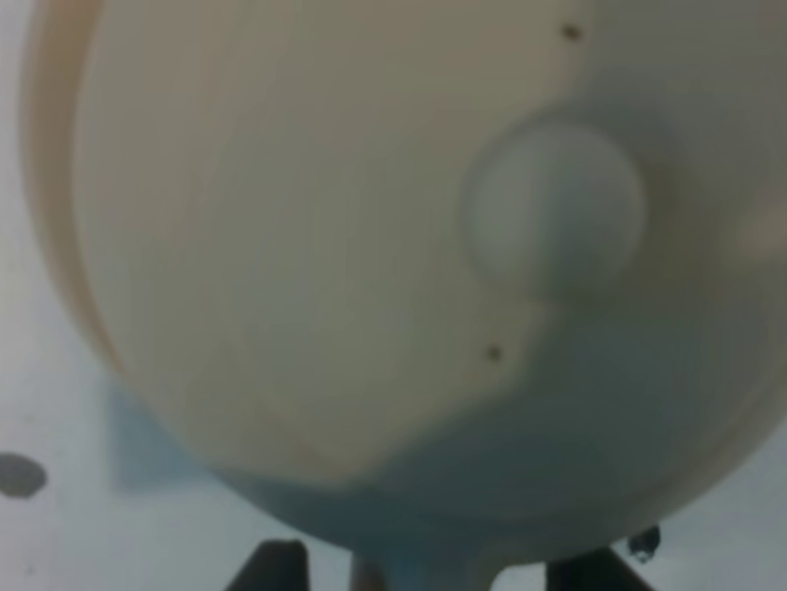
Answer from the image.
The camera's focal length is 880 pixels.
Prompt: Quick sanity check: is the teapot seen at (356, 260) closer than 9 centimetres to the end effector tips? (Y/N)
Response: Y

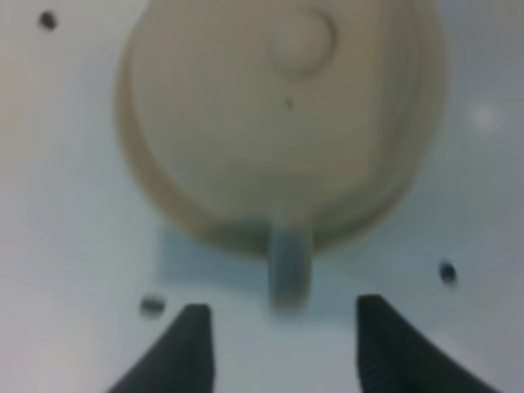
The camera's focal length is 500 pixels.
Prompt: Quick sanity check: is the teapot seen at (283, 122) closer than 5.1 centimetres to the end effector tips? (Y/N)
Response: N

